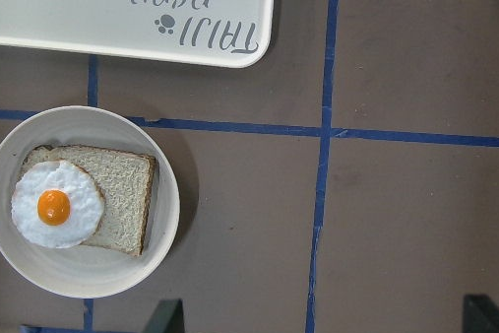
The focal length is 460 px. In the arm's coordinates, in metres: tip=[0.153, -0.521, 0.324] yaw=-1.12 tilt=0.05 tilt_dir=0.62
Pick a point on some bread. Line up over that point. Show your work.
Bread: at (123, 173)
Where the gripper would land: (301, 182)
Error right in the picture ~ -0.181 m
Error up in the picture ~ 0.016 m
Picture right, in the arm's axes = (cos(yaw), sin(yaw)) = (cos(-1.12), sin(-1.12)) = (0.436, -0.900)
Picture up, in the arm's axes = (-sin(yaw), cos(yaw)) = (0.900, 0.436)
Move = error right * picture right + error up * picture up = -0.181 * (0.436, -0.900) + 0.016 * (0.900, 0.436) = (-0.065, 0.170) m
Goal = tip + move = (0.153, -0.521) + (-0.065, 0.170) = (0.088, -0.351) m
Length of the move = sqrt((-0.065)**2 + 0.170**2) = 0.182 m
Lined up before moving (within 0.02 m)? 0.182 >= 0.02, so no
